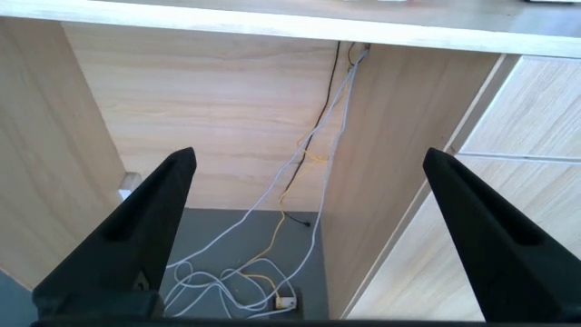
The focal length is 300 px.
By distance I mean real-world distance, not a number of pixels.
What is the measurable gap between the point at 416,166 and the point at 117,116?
867 mm

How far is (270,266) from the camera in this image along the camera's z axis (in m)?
1.103

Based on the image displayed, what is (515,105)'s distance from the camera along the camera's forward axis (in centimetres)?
31.8

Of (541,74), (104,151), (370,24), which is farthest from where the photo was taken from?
(104,151)

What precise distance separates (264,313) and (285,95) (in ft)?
2.408

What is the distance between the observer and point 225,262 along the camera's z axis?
110.7 cm

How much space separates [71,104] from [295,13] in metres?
0.778

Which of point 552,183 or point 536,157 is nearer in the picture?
point 536,157

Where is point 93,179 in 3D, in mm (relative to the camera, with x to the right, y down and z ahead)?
(-587, 20, 876)

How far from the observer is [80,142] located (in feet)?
2.652

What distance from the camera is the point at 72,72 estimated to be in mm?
758

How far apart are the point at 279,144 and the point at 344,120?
235mm

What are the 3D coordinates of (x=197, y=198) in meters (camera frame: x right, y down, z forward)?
(-0.380, 0.106, 1.207)

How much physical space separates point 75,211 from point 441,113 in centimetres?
91.9

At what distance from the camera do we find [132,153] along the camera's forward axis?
102.0 centimetres

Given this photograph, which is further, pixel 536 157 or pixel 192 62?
pixel 192 62

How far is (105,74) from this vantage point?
803 mm

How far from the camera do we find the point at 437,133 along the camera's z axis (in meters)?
0.414

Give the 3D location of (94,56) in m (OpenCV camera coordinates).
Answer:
(-0.512, -0.303, 0.767)

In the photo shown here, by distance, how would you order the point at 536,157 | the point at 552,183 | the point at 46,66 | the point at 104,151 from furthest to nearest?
the point at 104,151 > the point at 46,66 > the point at 552,183 > the point at 536,157

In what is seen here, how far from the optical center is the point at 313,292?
1066mm

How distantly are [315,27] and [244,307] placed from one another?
3.210 feet

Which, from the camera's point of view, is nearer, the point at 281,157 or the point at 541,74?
the point at 541,74
